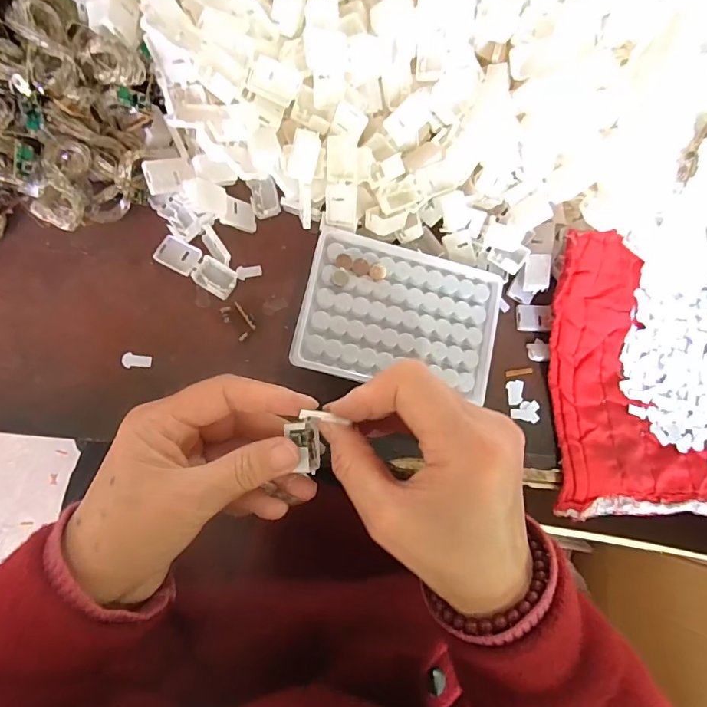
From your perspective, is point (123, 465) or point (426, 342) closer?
point (123, 465)

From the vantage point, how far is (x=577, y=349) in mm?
345

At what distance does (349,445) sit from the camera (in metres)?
0.208

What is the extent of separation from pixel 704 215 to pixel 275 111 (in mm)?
334

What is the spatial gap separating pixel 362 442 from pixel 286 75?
0.222 meters

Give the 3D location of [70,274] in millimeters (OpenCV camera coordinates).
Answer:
(-182, -50, 290)

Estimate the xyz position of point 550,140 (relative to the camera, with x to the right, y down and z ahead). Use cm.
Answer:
(13.6, -14.6, 32.4)

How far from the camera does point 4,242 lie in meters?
0.283

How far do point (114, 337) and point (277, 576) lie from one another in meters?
0.237

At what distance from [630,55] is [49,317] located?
0.395 meters

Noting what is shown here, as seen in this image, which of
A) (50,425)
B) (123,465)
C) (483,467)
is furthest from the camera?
(50,425)

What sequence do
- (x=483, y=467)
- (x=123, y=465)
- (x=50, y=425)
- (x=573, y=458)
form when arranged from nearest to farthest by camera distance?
1. (x=483, y=467)
2. (x=123, y=465)
3. (x=50, y=425)
4. (x=573, y=458)

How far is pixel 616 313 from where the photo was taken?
0.343m

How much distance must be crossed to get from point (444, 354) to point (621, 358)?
154mm

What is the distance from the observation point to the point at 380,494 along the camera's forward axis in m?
0.192

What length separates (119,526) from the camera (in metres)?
0.190

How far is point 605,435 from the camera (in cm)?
34.7

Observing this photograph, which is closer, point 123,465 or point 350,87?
point 123,465

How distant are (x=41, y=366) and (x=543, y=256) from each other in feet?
1.129

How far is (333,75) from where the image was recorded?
0.283 metres

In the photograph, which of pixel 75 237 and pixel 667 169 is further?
pixel 667 169

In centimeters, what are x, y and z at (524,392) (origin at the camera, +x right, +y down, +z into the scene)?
(12.8, 2.9, 34.5)

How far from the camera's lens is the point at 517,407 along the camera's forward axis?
0.341 metres
